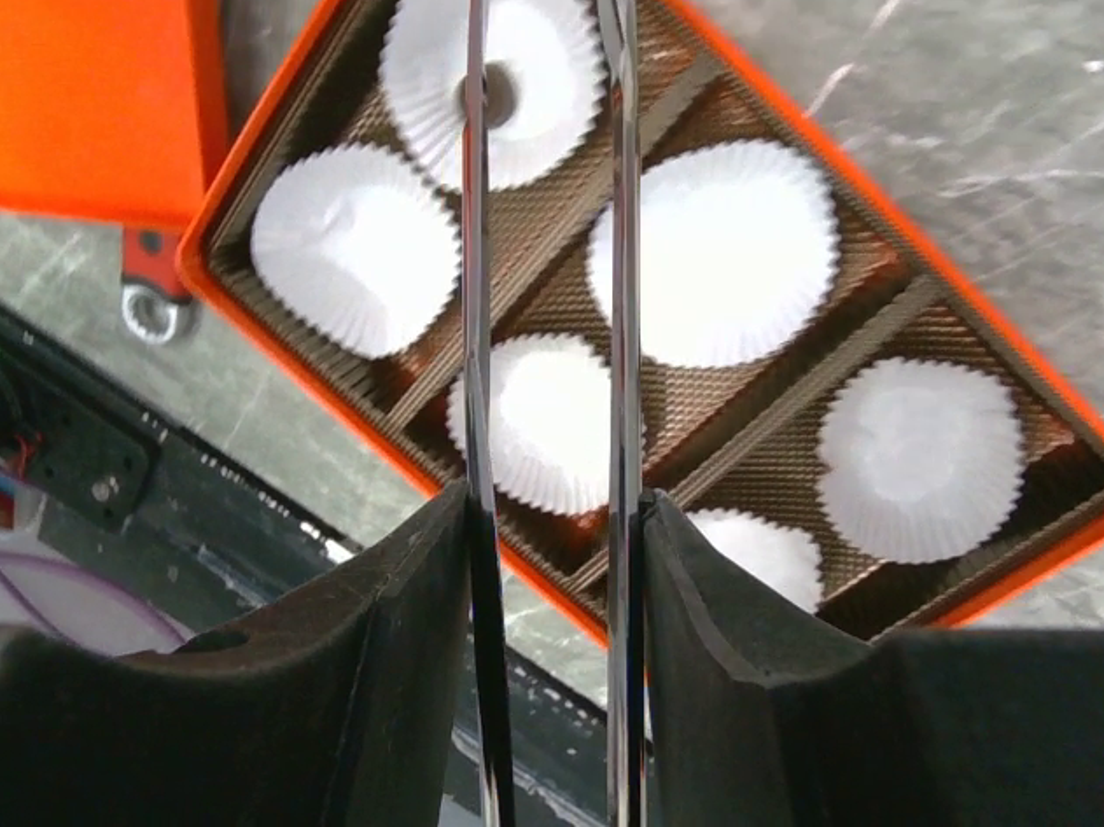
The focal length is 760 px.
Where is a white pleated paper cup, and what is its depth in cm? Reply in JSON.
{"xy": [356, 249], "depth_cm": 33.4}
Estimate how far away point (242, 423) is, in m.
0.39
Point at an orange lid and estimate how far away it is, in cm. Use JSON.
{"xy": [37, 93], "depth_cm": 33.2}
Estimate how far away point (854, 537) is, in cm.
31.0
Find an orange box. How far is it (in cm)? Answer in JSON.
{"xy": [882, 595], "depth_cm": 32.3}
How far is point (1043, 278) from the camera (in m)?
0.29
